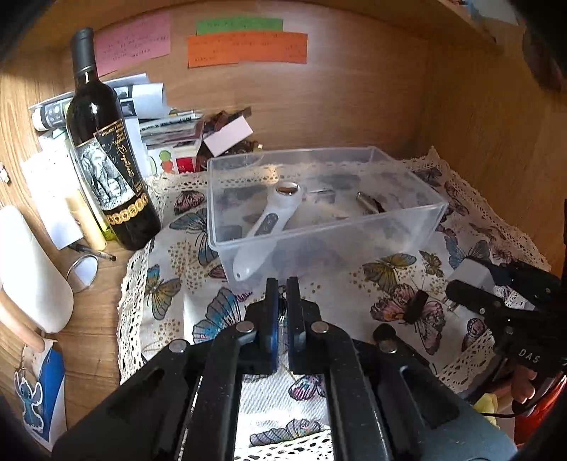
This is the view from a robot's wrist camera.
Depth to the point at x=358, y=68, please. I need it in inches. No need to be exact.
13
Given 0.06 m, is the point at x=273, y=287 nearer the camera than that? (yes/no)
no
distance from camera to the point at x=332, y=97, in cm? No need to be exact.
37
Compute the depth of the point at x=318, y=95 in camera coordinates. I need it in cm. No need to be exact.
36
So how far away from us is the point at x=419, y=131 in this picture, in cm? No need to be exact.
44
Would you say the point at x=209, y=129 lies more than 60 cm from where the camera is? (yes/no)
no
